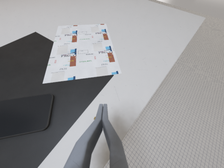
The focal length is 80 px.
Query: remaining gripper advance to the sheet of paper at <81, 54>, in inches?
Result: around 9 in
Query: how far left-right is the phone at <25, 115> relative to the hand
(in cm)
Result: left: 16 cm
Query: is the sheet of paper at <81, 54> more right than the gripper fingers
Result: nope
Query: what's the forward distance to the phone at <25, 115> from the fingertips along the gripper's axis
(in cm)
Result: around 4 cm
